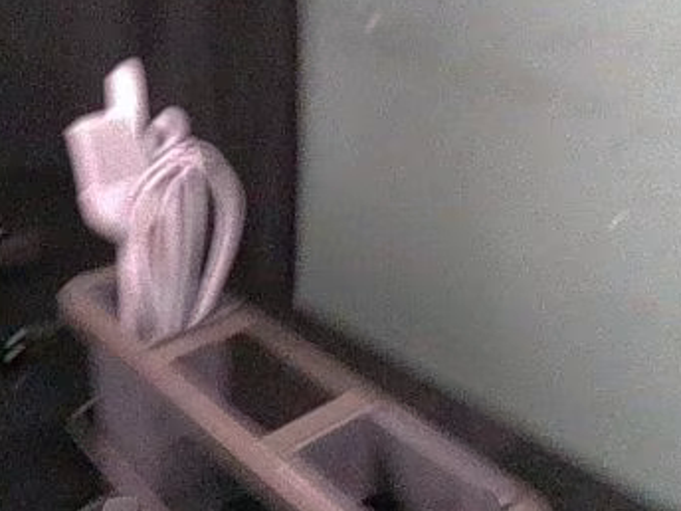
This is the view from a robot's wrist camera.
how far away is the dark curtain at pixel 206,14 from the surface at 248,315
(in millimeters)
669

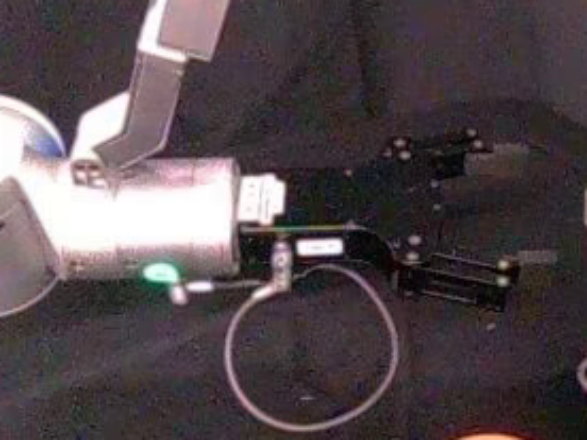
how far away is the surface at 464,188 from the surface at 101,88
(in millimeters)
347

